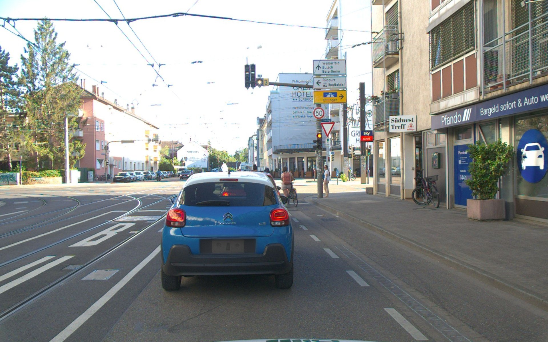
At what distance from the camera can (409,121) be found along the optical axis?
1766 centimetres

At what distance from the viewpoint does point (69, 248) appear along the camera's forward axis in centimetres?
909

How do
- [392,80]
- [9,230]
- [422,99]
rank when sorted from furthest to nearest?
[392,80]
[422,99]
[9,230]

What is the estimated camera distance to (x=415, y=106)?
17780 mm

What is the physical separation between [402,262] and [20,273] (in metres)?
6.00

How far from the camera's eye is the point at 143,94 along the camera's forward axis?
50863mm

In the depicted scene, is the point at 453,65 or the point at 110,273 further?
the point at 453,65

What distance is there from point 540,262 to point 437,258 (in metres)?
1.57

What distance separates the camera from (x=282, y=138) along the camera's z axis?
74.0 m

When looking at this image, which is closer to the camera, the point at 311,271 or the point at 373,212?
the point at 311,271

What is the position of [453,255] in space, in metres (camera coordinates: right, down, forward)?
(2.86, 1.35, 7.52)

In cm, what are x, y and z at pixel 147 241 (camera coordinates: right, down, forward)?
(-281, 150, 993)

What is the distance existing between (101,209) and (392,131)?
465 inches

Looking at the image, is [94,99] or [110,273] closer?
[110,273]

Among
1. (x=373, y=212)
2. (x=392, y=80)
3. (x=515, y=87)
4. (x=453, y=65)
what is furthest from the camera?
(x=392, y=80)

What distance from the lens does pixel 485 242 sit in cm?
845

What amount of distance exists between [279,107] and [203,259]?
6940cm

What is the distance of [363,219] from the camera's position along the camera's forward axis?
13.0 m

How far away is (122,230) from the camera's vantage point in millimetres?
11535

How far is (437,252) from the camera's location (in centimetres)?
796

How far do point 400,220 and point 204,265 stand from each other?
26.2 ft

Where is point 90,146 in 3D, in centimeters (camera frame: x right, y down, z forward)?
(-2789, -314, 6853)

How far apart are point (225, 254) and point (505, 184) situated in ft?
29.5
